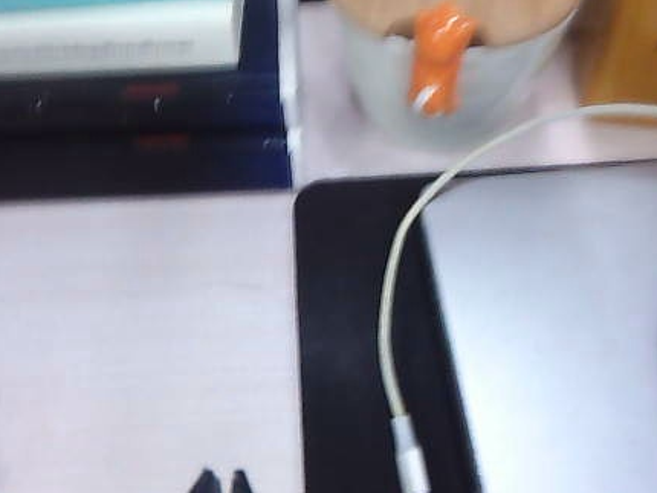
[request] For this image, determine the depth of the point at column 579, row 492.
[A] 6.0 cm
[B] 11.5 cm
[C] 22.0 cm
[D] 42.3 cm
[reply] C
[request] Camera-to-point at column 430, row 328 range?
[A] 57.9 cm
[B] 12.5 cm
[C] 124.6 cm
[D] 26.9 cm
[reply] D
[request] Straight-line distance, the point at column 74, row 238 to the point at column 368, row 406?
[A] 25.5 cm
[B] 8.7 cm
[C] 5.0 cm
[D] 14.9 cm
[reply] D
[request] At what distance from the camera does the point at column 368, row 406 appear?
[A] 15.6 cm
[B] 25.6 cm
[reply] B
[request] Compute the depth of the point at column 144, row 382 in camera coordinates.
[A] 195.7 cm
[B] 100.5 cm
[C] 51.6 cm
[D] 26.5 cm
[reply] D
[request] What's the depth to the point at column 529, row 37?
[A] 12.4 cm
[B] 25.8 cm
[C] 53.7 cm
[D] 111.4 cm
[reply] B
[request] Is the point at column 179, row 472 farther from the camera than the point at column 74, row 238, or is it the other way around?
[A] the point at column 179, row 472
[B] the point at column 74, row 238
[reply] B
